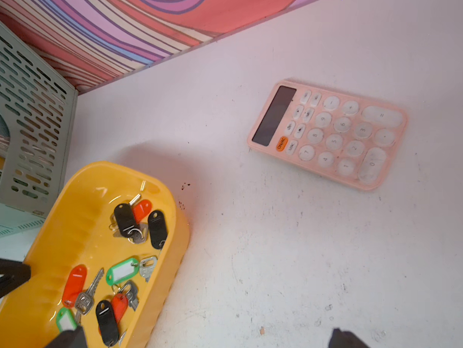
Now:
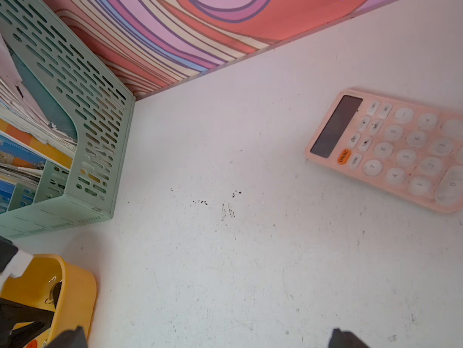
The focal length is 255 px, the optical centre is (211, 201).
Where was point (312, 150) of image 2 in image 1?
[254, 139]
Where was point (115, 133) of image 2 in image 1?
[56, 130]
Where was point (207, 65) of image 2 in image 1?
[152, 57]
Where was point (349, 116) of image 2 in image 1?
[285, 105]
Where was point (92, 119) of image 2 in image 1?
[27, 115]
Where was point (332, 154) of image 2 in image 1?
[271, 142]
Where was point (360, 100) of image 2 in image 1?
[294, 90]
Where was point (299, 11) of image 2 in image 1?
[238, 5]
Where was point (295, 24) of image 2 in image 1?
[235, 18]
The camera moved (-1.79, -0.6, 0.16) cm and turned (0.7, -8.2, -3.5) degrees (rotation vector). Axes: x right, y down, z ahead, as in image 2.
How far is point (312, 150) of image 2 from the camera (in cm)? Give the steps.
Same point in image 1: (254, 139)
Lens distortion: small, but non-square pixels can throw off triangulation
Depth ≈ 28.6 cm
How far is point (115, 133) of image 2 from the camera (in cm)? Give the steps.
Same point in image 1: (56, 130)
Lens distortion: small, but non-square pixels can throw off triangulation
Depth ≈ 47.8 cm
